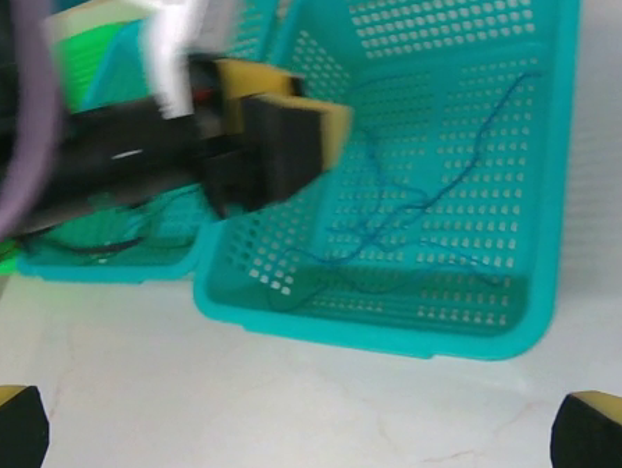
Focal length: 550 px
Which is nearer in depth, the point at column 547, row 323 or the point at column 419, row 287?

The point at column 547, row 323.

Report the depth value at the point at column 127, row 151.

About 27.9 centimetres.

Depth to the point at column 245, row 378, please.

About 49.5 centimetres.

